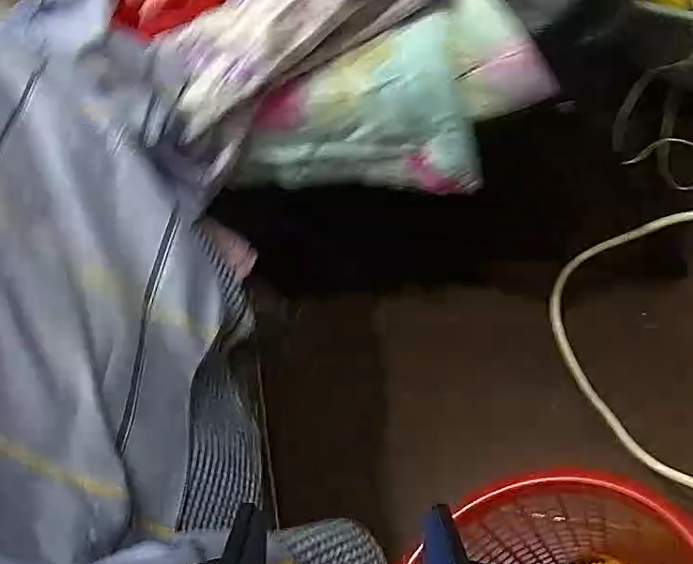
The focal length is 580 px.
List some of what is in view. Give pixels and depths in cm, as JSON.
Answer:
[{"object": "red basket", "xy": [669, 536], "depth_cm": 25.8}]

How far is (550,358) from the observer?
0.530 metres

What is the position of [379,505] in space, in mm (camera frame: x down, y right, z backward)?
(215, 33, -531)

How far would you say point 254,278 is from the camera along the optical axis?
766 mm

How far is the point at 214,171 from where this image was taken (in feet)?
1.679

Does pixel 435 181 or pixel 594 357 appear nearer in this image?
pixel 435 181

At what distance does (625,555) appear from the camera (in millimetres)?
331

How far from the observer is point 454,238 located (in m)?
0.677

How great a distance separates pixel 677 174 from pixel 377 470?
1.524 feet

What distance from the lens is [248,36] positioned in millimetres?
425

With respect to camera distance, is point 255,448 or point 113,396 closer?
point 113,396

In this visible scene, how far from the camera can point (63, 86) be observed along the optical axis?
0.426 m

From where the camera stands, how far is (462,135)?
40.1 cm

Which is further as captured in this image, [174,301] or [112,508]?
[174,301]

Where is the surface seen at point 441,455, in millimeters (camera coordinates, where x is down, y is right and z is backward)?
(164, 92, -530)

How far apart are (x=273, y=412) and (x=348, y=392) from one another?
102mm

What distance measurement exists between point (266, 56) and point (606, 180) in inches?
16.20

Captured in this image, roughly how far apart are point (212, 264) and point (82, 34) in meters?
0.235
